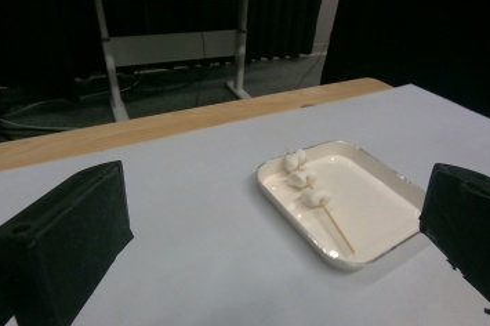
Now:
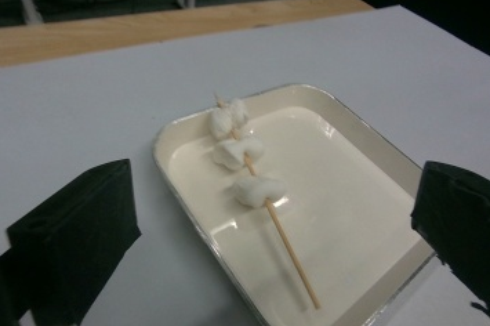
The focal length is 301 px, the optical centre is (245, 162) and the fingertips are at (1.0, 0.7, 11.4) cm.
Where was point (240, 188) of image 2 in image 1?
[306, 195]
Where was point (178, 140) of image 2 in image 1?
[267, 173]
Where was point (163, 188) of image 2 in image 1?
[261, 198]
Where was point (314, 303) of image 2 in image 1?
[352, 252]
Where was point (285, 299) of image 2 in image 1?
[335, 250]
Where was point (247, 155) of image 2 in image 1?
[308, 179]
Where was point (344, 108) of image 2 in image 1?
[365, 154]
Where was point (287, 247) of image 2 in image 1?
[335, 225]
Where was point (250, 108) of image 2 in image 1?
[308, 154]
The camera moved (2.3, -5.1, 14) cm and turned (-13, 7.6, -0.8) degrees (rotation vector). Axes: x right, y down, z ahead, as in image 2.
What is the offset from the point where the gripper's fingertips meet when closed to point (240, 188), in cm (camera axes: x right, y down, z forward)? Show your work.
Same point in image 1: (306, 195)
Lens distortion: small
Corrected for the turn = (306, 195) rotated by (13, -7.6, 0.8) degrees = (265, 127)
Shift in y = 127 - 188 = -61 px
Pixels from centre = 127 - 162 = -35 px
Depth = (focal length * move down - pixels from centre * move ahead) / shift = (301 * (-5.1) - (-35) * 14) / (-61) = (-1535.1 - (-490)) / (-61) = -1045.1 / (-61) = 17.1 cm
Right of the camera = (x - centre x) * depth / focal length = (240 - 245) * 17.1 / 301 = -0.3 cm
Down from the camera = (y - centre y) * depth / focal length = (188 - 162) * 17.1 / 301 = 1.5 cm
From the fingertips = (right, down, depth) - fingertips = (-0.3, 1.5, 17.1) - (1.0, 0.7, 11.4) = (-1.3, 0.8, 5.7) cm
If I closed now, would that point be between the fingertips? no
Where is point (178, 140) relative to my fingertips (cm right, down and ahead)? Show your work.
Same point in image 1: (267, 173)
Lens distortion: small
Corrected for the turn = (267, 173) rotated by (13, -7.6, 0.8) degrees = (227, 104)
Shift in x = 227 - 178 = 49 px
Pixels from centre = 227 - 245 = -18 px
Depth = (focal length * move right - pixels from centre * move ahead) / shift = (301 * 2.3 - (-18) * 14) / 49 = (692.3 - (-252)) / 49 = 944.3 / 49 = 19.3 cm
Right of the camera = (x - centre x) * depth / focal length = (178 - 245) * 19.3 / 301 = -4.3 cm
Down from the camera = (y - centre y) * depth / focal length = (140 - 162) * 19.3 / 301 = -1.4 cm
From the fingertips = (right, down, depth) - fingertips = (-4.3, -1.4, 19.3) - (1.0, 0.7, 11.4) = (-5.3, -2.1, 7.9) cm
If I closed now, would that point be between the fingertips? no
